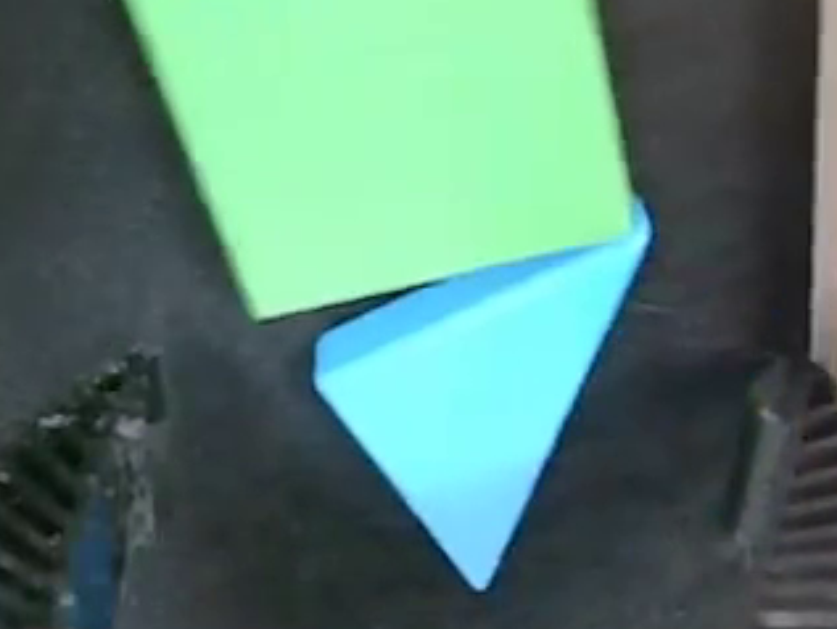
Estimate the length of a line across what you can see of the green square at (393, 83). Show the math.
Physical span ~ 3.6 cm
Edges: (186, 150), (596, 18)
Span in pixels = sqrt((596 - 186)**2 + (150 - 18)**2) = 431 px
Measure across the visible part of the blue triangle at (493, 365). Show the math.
Physical span ~ 2.2 cm
Edges: (375, 310), (573, 403)
Span in pixels = sqrt((573 - 375)**2 + (403 - 310)**2) = 219 px
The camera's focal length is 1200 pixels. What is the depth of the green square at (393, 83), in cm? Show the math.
Distance from the camera = focal length * physical span / span in pixels = 1200 * 3.6 / 431 = 10.0 cm
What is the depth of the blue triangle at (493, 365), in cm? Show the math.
Distance from the camera = focal length * physical span / span in pixels = 1200 * 2.2 / 219 = 12.1 cm
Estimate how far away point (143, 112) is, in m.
0.115
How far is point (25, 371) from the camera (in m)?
0.132
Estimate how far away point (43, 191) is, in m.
0.120
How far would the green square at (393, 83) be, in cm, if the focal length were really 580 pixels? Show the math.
Distance from the camera = focal length * physical span / span in pixels = 580 * 3.6 / 431 = 4.8 cm
